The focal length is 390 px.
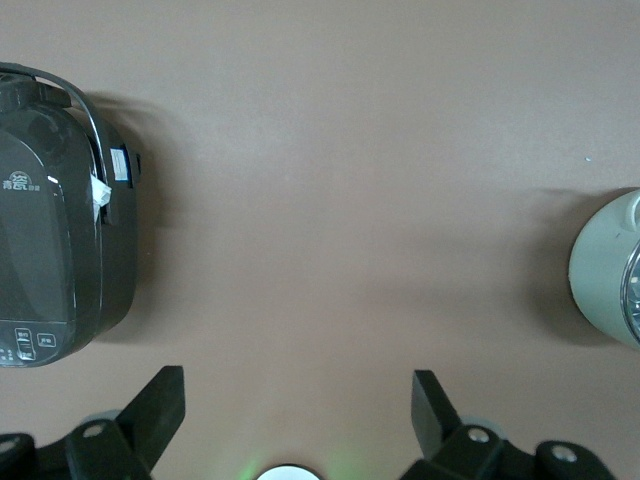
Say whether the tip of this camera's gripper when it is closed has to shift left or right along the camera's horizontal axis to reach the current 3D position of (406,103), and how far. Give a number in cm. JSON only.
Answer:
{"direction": "right", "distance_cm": 14.0}

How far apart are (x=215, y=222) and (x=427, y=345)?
0.414 meters

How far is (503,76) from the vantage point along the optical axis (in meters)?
0.589

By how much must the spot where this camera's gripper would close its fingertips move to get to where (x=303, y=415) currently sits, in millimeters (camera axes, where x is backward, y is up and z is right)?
(-528, -245, -25)

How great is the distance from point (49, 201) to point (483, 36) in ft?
2.075

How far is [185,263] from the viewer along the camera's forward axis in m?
0.653

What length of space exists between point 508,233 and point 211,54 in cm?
55.0

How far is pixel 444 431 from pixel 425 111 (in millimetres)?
567

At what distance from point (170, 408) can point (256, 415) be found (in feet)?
2.014

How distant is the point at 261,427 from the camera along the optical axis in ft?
2.293

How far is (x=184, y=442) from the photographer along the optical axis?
70.9cm

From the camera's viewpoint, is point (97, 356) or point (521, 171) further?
point (97, 356)

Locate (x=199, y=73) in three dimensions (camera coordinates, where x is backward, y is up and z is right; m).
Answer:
(-0.602, 0.267, -0.193)

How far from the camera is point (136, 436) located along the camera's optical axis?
4.48 inches

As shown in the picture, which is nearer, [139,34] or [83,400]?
[139,34]

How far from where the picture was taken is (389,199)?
624 millimetres

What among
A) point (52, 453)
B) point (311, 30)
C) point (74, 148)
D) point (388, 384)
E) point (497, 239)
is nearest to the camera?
point (52, 453)

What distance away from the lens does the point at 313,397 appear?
68.6 cm

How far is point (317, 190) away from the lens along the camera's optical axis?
0.625 m

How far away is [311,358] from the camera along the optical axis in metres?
0.674

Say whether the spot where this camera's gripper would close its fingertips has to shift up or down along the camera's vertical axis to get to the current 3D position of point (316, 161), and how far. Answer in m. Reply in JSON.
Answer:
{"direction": "up", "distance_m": 0.194}

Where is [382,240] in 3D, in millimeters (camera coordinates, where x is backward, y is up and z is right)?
(-634, 6, 97)

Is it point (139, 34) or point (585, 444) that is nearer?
point (139, 34)

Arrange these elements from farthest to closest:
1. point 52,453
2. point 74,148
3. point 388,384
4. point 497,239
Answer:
point 388,384 > point 497,239 > point 74,148 > point 52,453

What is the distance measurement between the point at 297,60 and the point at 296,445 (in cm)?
65.9

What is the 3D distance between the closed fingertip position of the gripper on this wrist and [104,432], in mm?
78

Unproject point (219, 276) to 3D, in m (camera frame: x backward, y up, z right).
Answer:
(-0.655, -0.054, -0.175)
